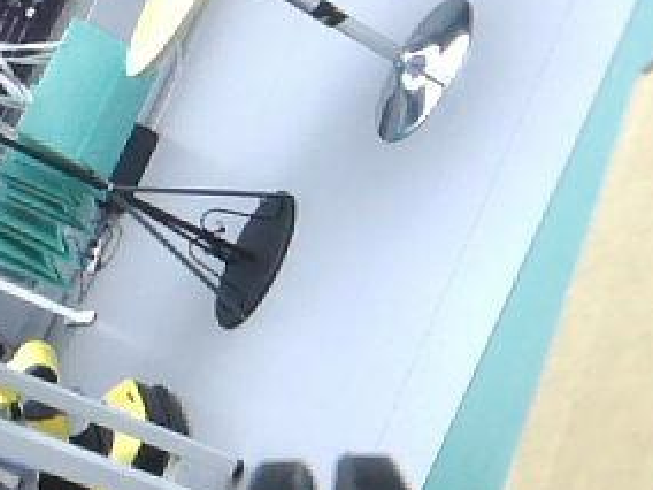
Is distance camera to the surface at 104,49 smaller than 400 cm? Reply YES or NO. YES
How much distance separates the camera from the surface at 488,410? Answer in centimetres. 61.4
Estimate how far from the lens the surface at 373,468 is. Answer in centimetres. 11.2
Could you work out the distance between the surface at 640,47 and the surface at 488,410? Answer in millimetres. 226
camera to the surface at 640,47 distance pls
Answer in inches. 25.8
